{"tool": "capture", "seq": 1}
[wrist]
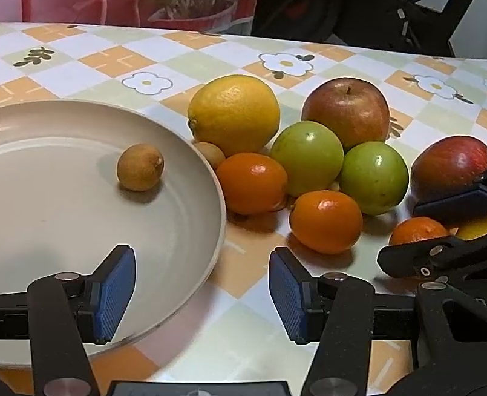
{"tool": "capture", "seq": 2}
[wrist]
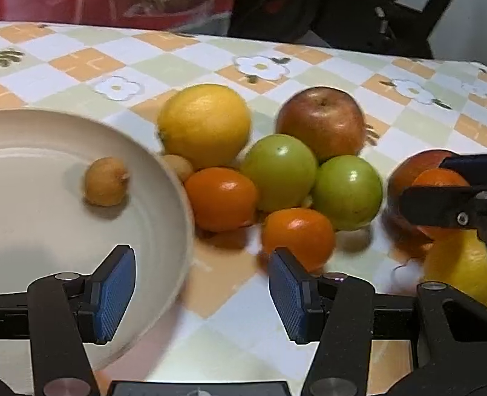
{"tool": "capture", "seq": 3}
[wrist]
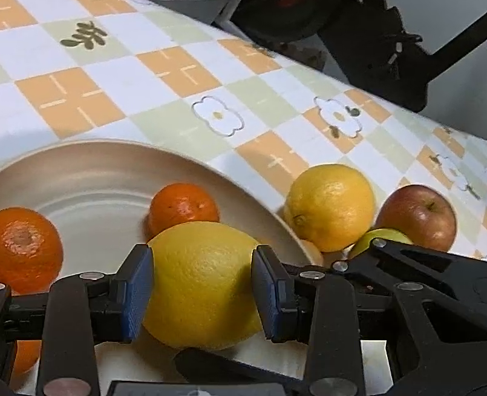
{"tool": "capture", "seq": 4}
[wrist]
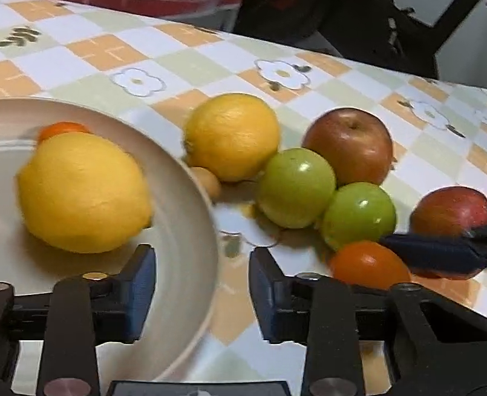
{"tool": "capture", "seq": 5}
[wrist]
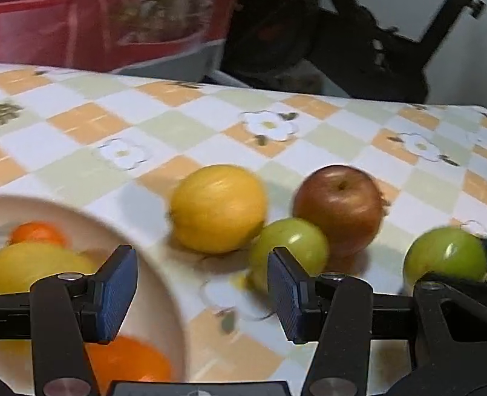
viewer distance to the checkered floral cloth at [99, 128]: 0.37 m
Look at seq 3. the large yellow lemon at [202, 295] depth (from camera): 0.16 m
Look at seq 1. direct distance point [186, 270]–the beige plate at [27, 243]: 0.09 m
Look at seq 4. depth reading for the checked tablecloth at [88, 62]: 0.34 m
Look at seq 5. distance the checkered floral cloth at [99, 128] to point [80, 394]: 0.33 m
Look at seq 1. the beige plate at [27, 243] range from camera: 0.22 m
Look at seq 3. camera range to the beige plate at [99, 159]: 0.22 m
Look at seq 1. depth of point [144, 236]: 0.24 m
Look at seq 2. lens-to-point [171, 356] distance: 0.20 m
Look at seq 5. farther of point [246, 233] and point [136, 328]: point [246, 233]
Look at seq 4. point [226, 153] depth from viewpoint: 0.26 m
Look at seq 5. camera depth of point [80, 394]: 0.06 m
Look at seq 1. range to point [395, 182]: 0.27 m
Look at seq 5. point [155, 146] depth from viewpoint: 0.37 m
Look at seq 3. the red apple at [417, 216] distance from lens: 0.30 m
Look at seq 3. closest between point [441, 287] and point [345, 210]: point [441, 287]
